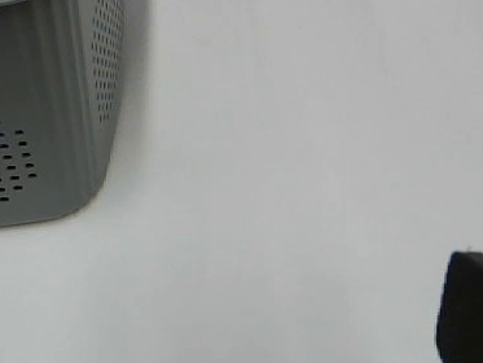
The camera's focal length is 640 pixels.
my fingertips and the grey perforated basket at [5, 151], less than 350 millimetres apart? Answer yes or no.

yes

